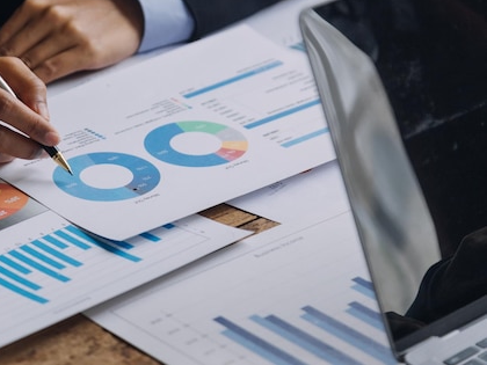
* **the document with charts seen at (x=179, y=133) distance from viewpoint:** 111.7 centimeters.
